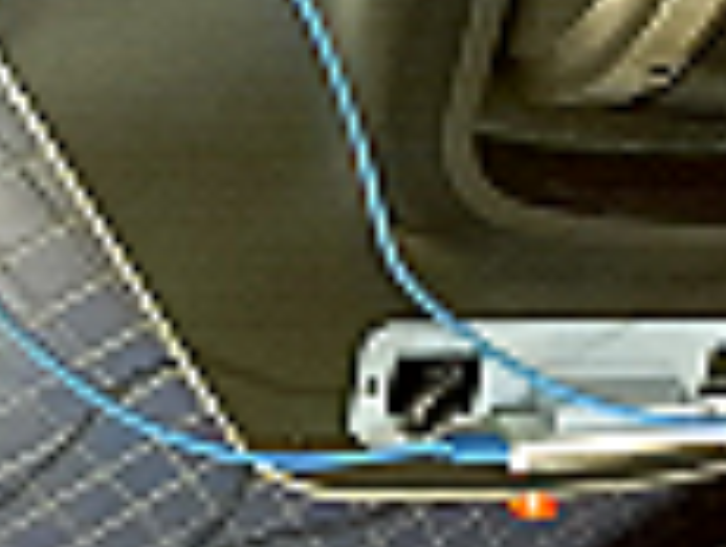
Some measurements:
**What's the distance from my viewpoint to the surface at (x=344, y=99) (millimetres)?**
271 millimetres

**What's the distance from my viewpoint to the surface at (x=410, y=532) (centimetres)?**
86.3 centimetres

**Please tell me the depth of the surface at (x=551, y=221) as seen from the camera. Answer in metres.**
0.290 metres

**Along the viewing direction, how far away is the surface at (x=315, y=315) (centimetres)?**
30.0 centimetres

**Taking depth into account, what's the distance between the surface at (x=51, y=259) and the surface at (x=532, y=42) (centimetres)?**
45.3 centimetres

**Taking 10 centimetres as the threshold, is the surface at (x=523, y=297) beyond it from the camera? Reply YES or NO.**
YES

